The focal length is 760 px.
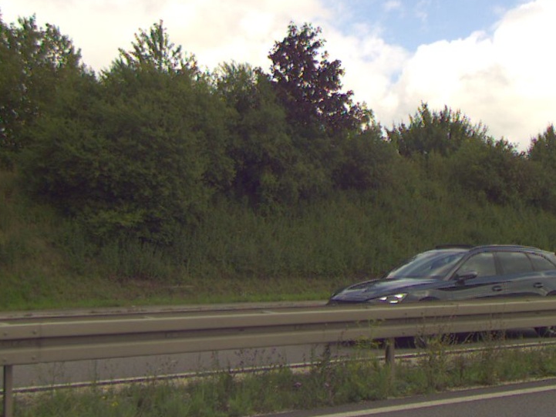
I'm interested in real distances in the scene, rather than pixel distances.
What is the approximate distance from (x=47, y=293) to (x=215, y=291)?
201 inches

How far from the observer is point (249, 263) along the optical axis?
90.7ft

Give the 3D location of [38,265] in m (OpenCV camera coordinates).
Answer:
(-7.63, 1.75, 24.01)

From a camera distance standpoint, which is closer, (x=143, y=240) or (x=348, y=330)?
(x=348, y=330)

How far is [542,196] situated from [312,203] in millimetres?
14999

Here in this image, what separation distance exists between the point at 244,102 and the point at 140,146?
8.23 metres

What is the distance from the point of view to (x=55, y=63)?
34731 millimetres

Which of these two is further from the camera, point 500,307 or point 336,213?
point 336,213

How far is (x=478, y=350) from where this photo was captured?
907 centimetres

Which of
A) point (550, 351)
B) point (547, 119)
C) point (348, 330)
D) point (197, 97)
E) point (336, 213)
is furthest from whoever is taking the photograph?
point (547, 119)

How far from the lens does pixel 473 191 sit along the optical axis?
39.7m

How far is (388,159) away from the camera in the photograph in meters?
37.8

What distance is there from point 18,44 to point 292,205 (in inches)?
543

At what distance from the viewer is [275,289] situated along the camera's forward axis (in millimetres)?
24738

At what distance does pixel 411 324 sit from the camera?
26.1 feet

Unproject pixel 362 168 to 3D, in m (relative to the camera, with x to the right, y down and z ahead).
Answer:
(4.00, -1.82, 36.11)

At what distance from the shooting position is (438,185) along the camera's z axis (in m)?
39.5

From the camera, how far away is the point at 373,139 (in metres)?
37.1

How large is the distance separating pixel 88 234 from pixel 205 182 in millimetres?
5978

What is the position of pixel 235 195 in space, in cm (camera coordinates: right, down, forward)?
(-183, -52, 3249)

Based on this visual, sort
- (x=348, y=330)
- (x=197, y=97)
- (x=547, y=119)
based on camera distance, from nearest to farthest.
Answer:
(x=348, y=330), (x=197, y=97), (x=547, y=119)

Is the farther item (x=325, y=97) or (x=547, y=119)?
(x=547, y=119)

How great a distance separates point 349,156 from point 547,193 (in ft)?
39.9
